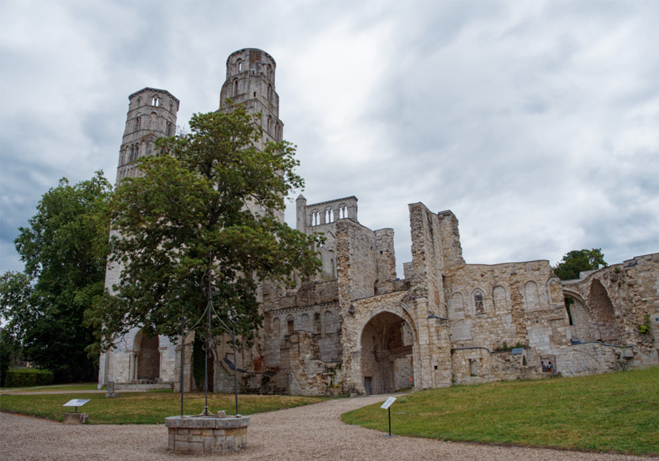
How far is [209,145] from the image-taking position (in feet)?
73.6

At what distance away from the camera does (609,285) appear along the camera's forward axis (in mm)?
24391

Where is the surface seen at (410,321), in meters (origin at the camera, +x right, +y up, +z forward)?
(3.94, -4.43, 24.17)

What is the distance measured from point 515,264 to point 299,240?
39.3ft

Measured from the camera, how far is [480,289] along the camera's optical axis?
87.2ft

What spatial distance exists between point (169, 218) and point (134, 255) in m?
2.74

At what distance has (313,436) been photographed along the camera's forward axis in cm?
1077

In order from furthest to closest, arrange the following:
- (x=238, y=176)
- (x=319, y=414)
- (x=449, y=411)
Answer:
(x=238, y=176)
(x=319, y=414)
(x=449, y=411)

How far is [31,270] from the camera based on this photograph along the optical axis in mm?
35250

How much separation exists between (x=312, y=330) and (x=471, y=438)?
22370 millimetres

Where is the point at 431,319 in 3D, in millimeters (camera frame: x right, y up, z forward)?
(4805, -4156, 23203)

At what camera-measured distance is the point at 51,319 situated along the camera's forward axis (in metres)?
32.9

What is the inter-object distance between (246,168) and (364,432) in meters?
13.7

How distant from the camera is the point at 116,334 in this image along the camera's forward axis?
20859 millimetres

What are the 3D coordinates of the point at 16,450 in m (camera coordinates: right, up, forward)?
(-5.72, -4.02, 9.05)

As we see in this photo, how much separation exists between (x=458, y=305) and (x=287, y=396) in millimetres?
10677

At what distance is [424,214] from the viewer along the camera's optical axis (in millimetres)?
25953

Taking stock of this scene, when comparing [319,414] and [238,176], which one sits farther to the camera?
[238,176]

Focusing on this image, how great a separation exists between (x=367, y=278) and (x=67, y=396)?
1630 centimetres

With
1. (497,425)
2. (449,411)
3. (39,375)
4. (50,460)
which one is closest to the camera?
(50,460)

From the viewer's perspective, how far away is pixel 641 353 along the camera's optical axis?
21.5 meters

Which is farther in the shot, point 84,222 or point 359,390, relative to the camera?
point 84,222
